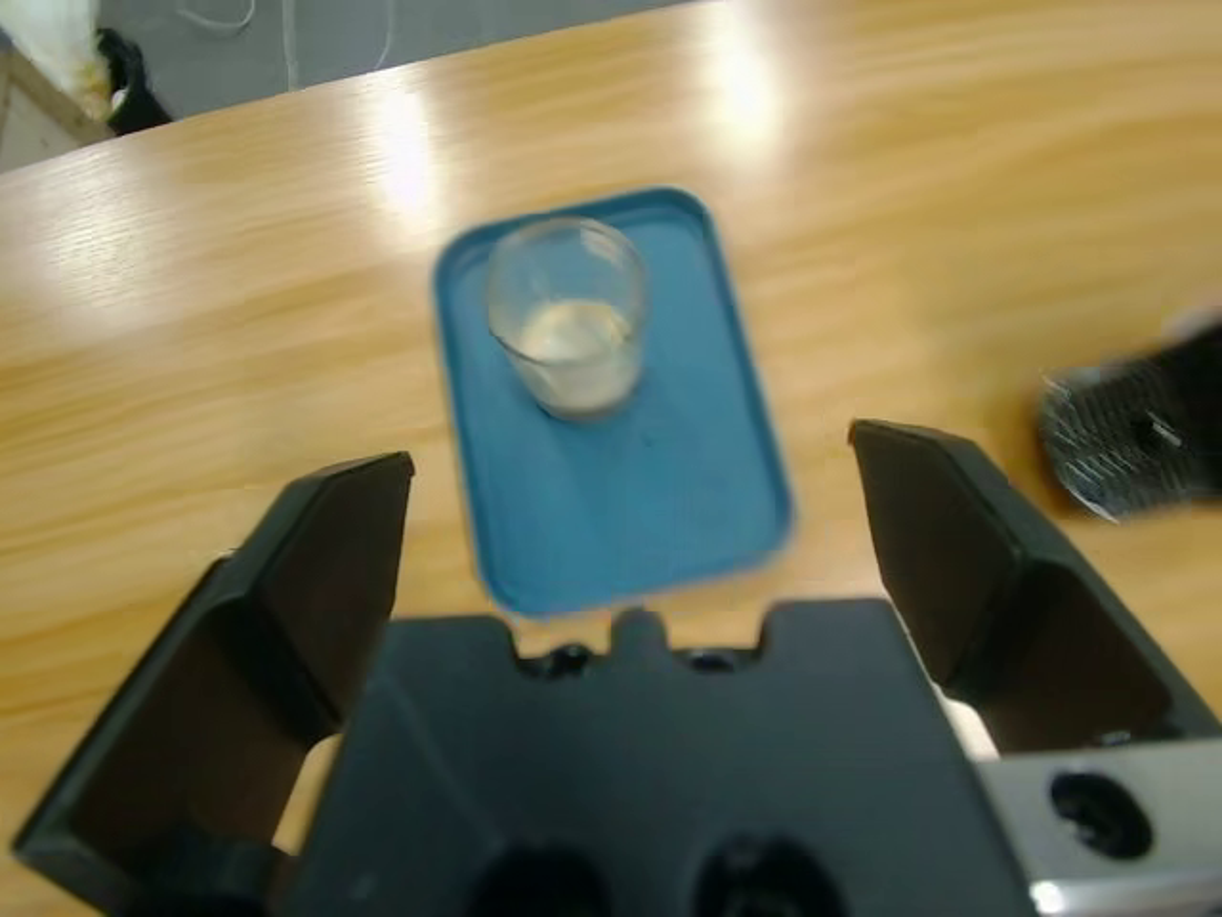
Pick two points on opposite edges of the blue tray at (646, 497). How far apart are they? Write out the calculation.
True size ~ 17.0 cm
Opposite edges: (459, 434), (751, 366)
Size in pixels = sqrt((751 - 459)**2 + (434 - 366)**2) = 300 px
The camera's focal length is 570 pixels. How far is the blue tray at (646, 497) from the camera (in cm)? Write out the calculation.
Depth = focal length * true size / size in pixels = 570 * 17.0 / 300 = 32.3 cm
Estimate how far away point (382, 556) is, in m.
0.108
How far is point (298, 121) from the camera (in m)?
0.375
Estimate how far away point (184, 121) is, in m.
0.381
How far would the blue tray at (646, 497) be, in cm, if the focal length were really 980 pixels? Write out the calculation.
Depth = focal length * true size / size in pixels = 980 * 17.0 / 300 = 55.5 cm
